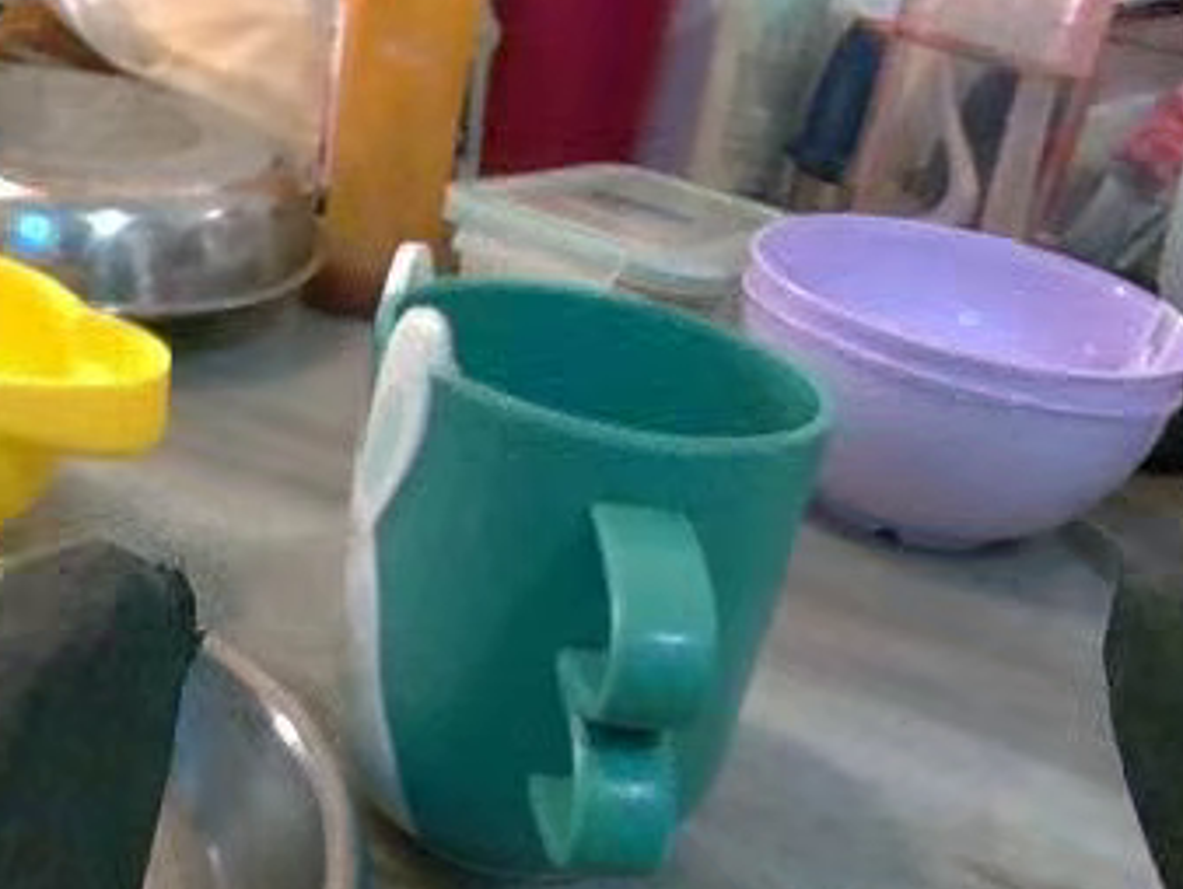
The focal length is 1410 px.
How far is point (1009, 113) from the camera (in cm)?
50.2
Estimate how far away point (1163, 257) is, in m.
0.565
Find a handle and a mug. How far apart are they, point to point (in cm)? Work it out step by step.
Handle: pixel (607, 817), depth ≈ 19.0 cm
Mug: pixel (582, 470), depth ≈ 20.0 cm
Difference in the image plane ≈ 4.8 cm
Depth difference = 20.0 − 19.0 = 1.0 cm
Total distance = √(difference in the image plane² + depth difference²) = √(4.8² + 1.0²) = 4.9 cm
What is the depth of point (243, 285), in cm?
45.0
